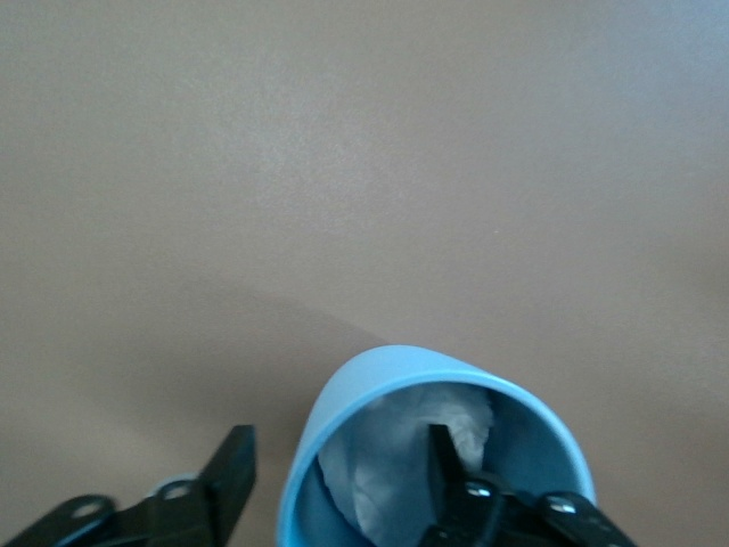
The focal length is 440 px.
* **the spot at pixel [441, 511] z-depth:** 11.3 cm
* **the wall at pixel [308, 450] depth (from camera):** 12.1 cm
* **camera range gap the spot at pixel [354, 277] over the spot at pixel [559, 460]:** 4.5 cm
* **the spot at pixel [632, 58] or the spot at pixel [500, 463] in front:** the spot at pixel [500, 463]
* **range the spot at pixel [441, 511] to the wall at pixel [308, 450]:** 3.8 cm
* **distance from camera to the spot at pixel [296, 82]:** 20.1 cm
